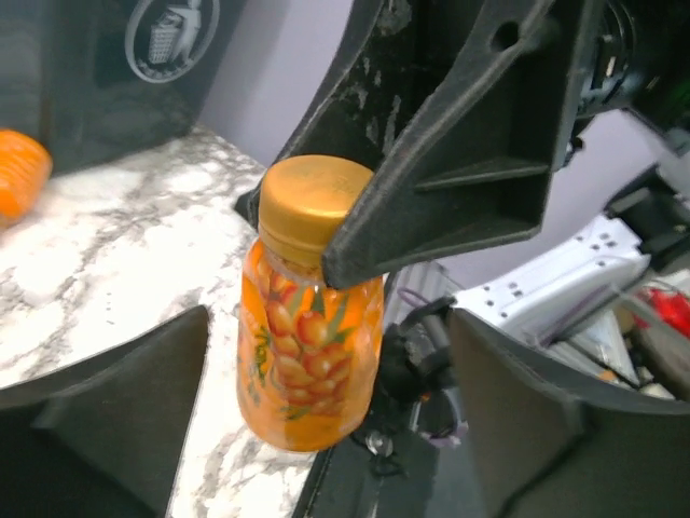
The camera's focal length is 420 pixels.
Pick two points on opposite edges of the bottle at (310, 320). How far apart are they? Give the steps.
True size ≈ 12.1 cm
Opposite edges: (302, 451), (321, 155)
Size in pixels = √((321 − 302)² + (451 − 155)²) = 297 px
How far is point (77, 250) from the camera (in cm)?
45.4
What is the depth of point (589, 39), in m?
0.12
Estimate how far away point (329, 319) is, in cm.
14.4
